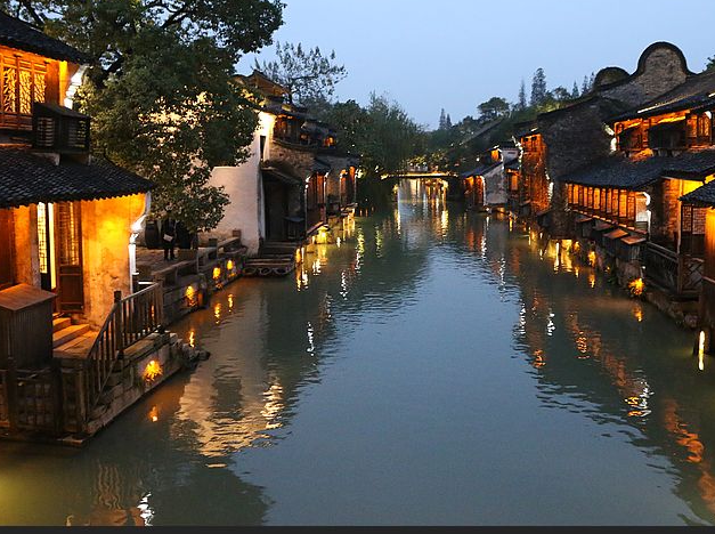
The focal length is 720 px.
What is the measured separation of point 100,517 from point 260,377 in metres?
7.97

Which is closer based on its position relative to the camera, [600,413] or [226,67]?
[600,413]

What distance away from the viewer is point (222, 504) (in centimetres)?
1255

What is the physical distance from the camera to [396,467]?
13898 millimetres

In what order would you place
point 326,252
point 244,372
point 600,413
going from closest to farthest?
point 600,413 → point 244,372 → point 326,252

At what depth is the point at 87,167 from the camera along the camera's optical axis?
17100 millimetres

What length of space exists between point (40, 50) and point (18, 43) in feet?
3.01

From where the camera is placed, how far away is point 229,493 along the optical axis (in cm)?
1297

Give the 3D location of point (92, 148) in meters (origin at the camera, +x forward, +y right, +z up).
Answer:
(22.99, -8.48, 3.79)

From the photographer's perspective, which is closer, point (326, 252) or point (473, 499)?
point (473, 499)

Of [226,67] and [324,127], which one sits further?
[324,127]

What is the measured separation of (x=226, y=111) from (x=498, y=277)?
16.8m

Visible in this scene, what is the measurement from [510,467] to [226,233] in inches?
1009

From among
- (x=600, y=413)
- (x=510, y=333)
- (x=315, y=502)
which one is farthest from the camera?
(x=510, y=333)

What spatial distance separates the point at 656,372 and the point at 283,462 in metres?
11.4

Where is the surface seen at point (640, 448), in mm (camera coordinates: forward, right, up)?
(14677, 5707, -3660)

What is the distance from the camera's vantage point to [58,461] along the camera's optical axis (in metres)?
14.0

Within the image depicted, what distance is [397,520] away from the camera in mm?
11848

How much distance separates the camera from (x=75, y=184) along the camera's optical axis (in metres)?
15.0

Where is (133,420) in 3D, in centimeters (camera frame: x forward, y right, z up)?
(1641, -502, -343)

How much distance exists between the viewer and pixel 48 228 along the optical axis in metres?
17.9

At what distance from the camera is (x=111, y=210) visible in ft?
59.7

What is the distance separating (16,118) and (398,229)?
45.4 metres
